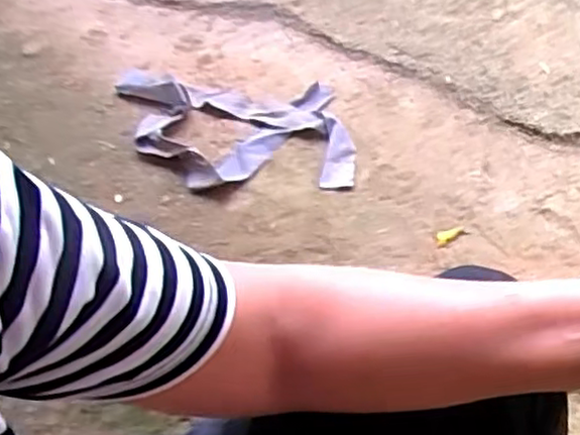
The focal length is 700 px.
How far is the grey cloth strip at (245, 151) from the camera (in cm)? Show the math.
Edge pixels: (134, 131), (356, 149)
Real size ≈ 34.3 cm
Apparent size = √((356 - 134)² + (149 - 131)²) = 223 px
Depth = focal length · real size / apparent size = 700 · 34.3 / 223 = 107.7 cm
